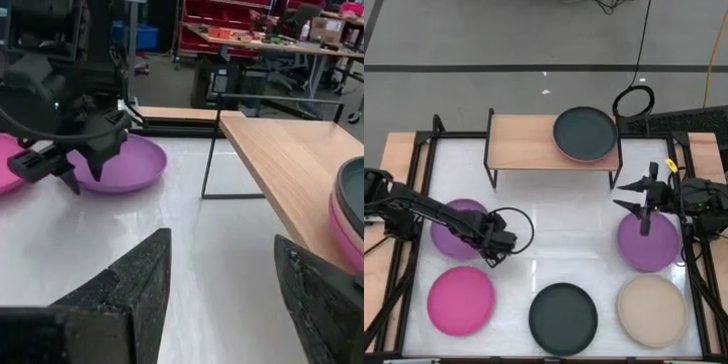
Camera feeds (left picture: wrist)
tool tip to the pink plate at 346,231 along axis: 11.6 cm
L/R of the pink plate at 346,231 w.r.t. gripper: right
